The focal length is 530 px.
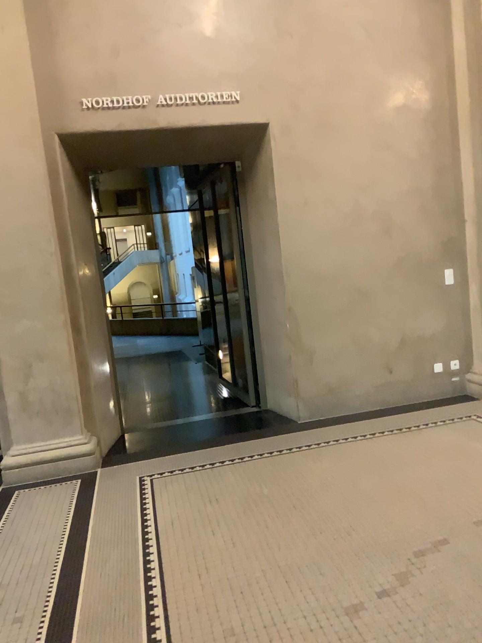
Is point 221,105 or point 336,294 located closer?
point 221,105

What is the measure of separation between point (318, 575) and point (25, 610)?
140 centimetres

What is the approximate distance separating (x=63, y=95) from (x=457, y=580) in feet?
13.9

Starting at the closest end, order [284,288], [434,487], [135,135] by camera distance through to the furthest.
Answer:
[434,487], [135,135], [284,288]

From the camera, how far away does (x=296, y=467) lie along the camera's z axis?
3.84 m

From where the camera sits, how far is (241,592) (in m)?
2.48

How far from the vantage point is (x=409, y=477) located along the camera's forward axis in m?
3.47

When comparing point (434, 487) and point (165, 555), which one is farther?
point (434, 487)

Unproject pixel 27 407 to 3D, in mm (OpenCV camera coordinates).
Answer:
(-1701, 741, 4258)

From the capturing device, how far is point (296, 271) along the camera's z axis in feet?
15.8

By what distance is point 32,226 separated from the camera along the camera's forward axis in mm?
4172

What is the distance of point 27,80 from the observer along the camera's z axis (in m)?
4.09

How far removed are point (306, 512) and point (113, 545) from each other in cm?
113

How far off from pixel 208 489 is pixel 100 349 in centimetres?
186

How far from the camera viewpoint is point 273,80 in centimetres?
470

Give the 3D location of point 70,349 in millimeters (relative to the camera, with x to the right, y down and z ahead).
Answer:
(-1378, 282, 4316)

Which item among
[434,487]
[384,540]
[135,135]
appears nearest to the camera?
[384,540]

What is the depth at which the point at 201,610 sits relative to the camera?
7.85 feet

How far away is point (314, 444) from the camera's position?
13.9 ft

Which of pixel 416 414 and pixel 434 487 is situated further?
pixel 416 414

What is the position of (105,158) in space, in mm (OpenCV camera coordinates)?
(-1254, -1457, 4957)

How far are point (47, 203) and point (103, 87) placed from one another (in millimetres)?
1055

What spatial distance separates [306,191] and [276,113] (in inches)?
28.6
